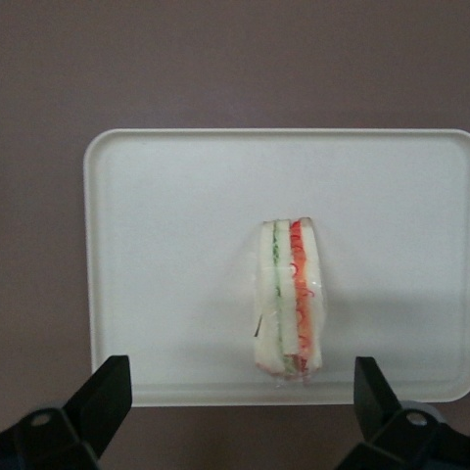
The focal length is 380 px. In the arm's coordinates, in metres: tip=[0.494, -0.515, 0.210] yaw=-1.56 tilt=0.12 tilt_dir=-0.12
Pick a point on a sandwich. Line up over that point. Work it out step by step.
Sandwich: pixel (291, 299)
Going straight down, the gripper lands at: (256, 292)
Offset right in the image ≈ 0.029 m
Offset up in the image ≈ -0.001 m
Image right, in the arm's axes = (cos(yaw), sin(yaw)) = (cos(-1.56), sin(-1.56)) = (0.011, -1.000)
Image up, in the arm's axes = (-sin(yaw), cos(yaw)) = (1.000, 0.011)
Move = offset right · image right + offset up · image up = 0.029 · (0.011, -1.000) + (-0.001) · (1.000, 0.011) = (-0.001, -0.029) m
New position = tip + move = (0.494, -0.515) + (-0.001, -0.029) = (0.493, -0.544) m
Length of the move = √((-0.001)² + (-0.029)²) = 0.029 m
Lined up before moving (within 0.02 m)? 0.029 ≥ 0.02, so no
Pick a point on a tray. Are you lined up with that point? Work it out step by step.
Tray: pixel (154, 245)
Going straight down, the gripper lands at: (256, 292)
Offset right in the image ≈ -0.099 m
Offset up in the image ≈ 0.040 m
Image right, in the arm's axes = (cos(yaw), sin(yaw)) = (cos(-1.56), sin(-1.56)) = (0.011, -1.000)
Image up, in the arm's axes = (-sin(yaw), cos(yaw)) = (1.000, 0.011)
Move = offset right · image right + offset up · image up = -0.099 · (0.011, -1.000) + 0.040 · (1.000, 0.011) = (0.039, 0.099) m
New position = tip + move = (0.494, -0.515) + (0.039, 0.099) = (0.533, -0.416) m
Length of the move = √(0.039² + 0.099²) = 0.106 m
Lined up (within 0.02 m)? 0.106 ≥ 0.02, so no
